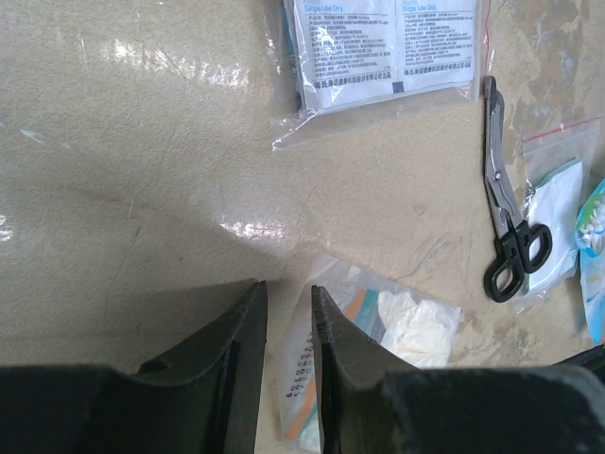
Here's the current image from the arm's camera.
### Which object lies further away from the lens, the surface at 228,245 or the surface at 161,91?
surface at 228,245

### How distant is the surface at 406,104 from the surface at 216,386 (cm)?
14.3

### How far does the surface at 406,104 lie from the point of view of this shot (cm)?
16.6

